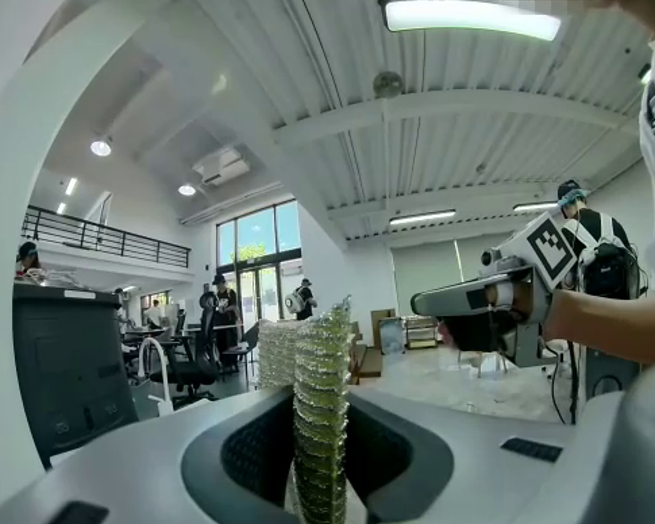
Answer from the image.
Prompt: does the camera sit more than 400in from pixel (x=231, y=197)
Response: no

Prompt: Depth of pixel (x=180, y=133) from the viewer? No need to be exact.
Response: 393cm

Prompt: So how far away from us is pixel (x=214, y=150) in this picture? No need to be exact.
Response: 476cm

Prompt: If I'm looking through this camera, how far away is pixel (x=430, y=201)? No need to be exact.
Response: 325cm

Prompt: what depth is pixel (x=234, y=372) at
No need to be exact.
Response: 267cm

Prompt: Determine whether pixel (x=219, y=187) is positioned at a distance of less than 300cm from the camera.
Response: no

